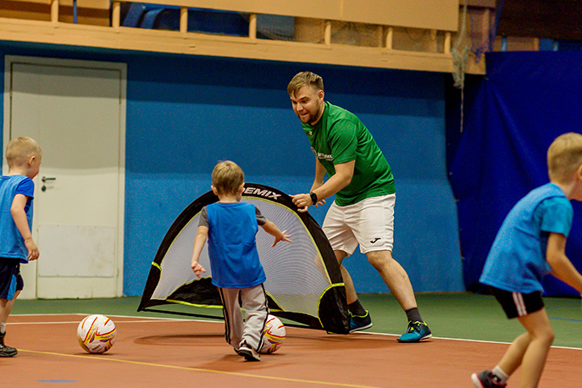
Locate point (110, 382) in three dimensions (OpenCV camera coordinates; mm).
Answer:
(-1033, 1079, 5977)

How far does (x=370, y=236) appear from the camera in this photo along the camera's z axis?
857cm

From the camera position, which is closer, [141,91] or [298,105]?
[298,105]

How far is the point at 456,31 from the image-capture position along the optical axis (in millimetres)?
14772

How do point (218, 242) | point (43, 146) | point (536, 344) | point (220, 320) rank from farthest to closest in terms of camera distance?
1. point (43, 146)
2. point (220, 320)
3. point (218, 242)
4. point (536, 344)

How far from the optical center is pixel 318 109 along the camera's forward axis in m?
8.46

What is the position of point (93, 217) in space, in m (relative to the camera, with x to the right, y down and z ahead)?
(-2.60, 0.31, 13.73)

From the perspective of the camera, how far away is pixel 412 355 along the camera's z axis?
24.7 ft

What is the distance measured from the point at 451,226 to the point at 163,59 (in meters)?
5.03

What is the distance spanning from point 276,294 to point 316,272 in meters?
0.54

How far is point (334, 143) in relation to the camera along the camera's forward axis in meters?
8.49

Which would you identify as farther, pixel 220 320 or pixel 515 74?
pixel 515 74

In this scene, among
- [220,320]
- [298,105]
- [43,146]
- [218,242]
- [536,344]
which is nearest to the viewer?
[536,344]

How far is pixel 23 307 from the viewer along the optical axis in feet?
39.9

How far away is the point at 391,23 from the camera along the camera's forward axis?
46.6 ft

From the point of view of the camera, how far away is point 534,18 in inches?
589

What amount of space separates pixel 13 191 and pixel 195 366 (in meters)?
1.74

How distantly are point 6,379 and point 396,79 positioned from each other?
10.2 metres

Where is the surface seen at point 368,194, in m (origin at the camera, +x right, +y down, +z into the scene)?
(0.65, 0.00, 8.75)

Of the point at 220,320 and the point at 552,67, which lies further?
the point at 552,67

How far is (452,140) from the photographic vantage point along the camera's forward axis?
621 inches

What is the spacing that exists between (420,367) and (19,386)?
2.61 m

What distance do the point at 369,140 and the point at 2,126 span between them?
6371 mm
